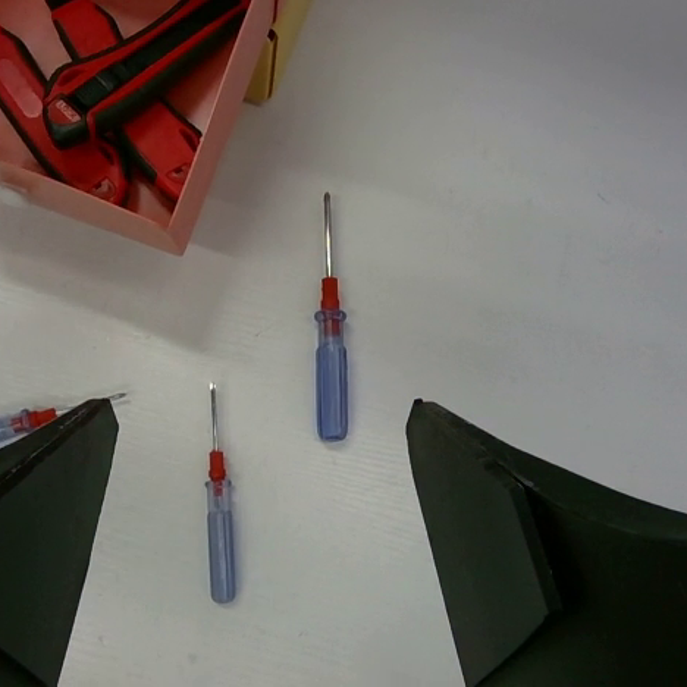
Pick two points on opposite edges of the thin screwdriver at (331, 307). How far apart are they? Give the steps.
True span: about 16.5 cm
Opposite edges: (331, 198), (331, 441)
Apparent span = 441 - 198 = 243 px
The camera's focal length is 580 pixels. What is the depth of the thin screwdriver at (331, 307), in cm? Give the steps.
Distance from the camera = focal length * true span / apparent span = 580 * 16.5 / 243 = 39.4 cm
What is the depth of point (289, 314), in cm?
37.8
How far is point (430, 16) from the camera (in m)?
0.44
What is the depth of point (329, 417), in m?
0.35
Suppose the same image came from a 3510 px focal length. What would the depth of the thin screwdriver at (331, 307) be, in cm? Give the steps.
Distance from the camera = focal length * true span / apparent span = 3510 * 16.5 / 243 = 238.3 cm
